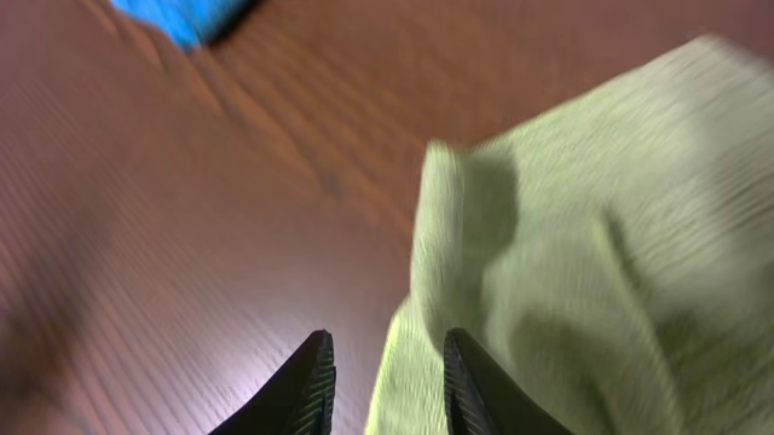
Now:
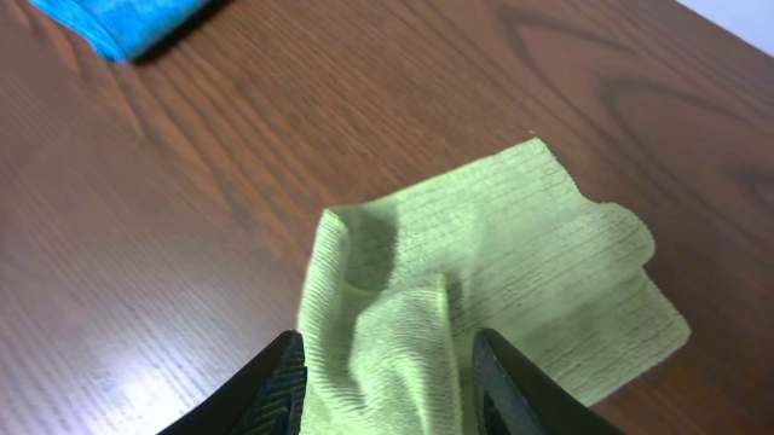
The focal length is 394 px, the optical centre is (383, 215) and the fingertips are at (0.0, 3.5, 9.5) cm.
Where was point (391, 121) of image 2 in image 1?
[486, 55]
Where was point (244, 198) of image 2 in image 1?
[330, 163]
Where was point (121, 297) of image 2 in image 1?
[218, 284]
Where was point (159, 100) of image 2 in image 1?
[235, 78]
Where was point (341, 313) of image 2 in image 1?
[464, 271]
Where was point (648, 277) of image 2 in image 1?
out of view
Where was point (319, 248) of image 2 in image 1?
[429, 187]
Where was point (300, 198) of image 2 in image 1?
[392, 155]
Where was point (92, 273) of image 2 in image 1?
[189, 261]
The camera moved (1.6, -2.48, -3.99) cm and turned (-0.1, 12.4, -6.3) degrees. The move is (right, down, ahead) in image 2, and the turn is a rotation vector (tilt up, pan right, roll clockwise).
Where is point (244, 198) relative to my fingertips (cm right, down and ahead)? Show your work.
Match in image 1: (330, 163)
Lens distortion: small
With the camera's turn undone = (330, 163) rotated by (0.1, -12.4, 6.3) degrees = (246, 149)
Shift in y = 149 − 198 = -49 px
Pixels from centre = 149 − 215 = -66 px
Depth = (focal length × move down − pixels from centre × move ahead) ÷ shift = (394 × (-2.48) − (-66) × (-3.99)) ÷ (-49) = (-977.12 − 263.34) ÷ (-49) = -1240.46 ÷ (-49) = 25.3 cm
Right of the camera = (x − centre x) × depth ÷ focal length = (244 − 383) × 25.3 ÷ 394 = -8.9 cm
Down from the camera = (y − centre y) × depth ÷ focal length = (198 − 215) × 25.3 ÷ 394 = -1.1 cm
From the fingertips = (right, down, depth) − fingertips = (-8.9, -1.1, 25.3) − (0.0, 3.5, 9.5) = (-8.9, -4.6, 15.8) cm
Between the fingers? no
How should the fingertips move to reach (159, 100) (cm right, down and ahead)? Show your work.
Match in image 1: (235, 78)
Lens distortion: small
With the camera's turn undone = (235, 78) rotated by (0.1, -12.4, 6.3) degrees = (146, 40)
Shift in y = 40 − 100 = -60 px
Pixels from centre = 40 − 215 = -175 px
Depth = (focal length × move down − pixels from centre × move ahead) ÷ shift = (394 × (-2.48) − (-175) × (-3.99)) ÷ (-60) = (-977.12 − 698.25) ÷ (-60) = -1675.37 ÷ (-60) = 27.9 cm
Right of the camera ≈ -16.0 cm
Down from the camera ≈ -8.3 cm
From the fingertips = (right, down, depth) − fingertips = (-16.0, -8.3, 27.9) − (0.0, 3.5, 9.5) = (-16.0, -11.8, 18.4) cm
Between the fingers? no
